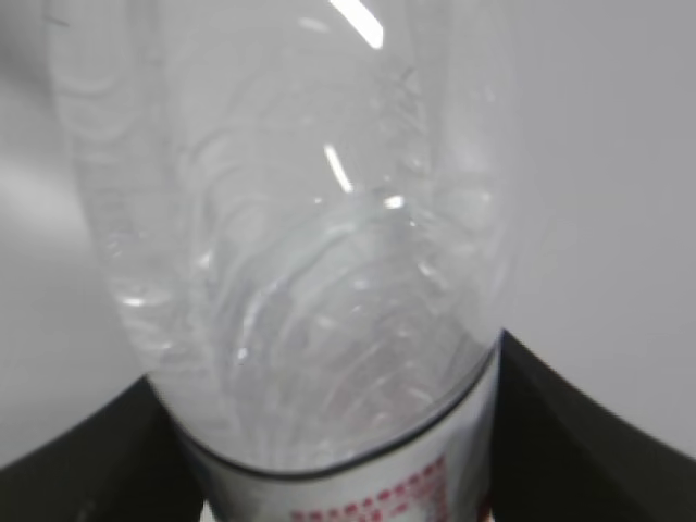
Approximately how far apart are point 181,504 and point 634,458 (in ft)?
0.231

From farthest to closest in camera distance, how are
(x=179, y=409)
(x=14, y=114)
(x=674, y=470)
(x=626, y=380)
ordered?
(x=626, y=380) > (x=14, y=114) > (x=179, y=409) > (x=674, y=470)

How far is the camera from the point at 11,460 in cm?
20.9

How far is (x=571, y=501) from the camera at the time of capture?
0.232 feet

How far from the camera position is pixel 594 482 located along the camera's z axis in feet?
0.211

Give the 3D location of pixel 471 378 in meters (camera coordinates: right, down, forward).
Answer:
(0.026, 0.029, 0.114)

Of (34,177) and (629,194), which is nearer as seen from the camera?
(34,177)

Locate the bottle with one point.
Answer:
(295, 240)

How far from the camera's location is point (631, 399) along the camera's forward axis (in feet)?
0.951

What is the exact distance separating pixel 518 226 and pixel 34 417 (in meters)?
0.264

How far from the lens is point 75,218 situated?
226mm

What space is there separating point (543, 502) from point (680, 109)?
0.292m

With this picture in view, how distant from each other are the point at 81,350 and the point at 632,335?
278 millimetres

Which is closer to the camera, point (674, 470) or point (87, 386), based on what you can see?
point (674, 470)

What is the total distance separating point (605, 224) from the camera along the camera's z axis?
0.307 metres

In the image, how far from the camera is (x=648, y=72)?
1.013ft

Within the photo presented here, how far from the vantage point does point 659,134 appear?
30.2 centimetres

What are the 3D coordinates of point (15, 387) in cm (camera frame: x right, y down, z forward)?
(-13.0, 5.7, 20.9)
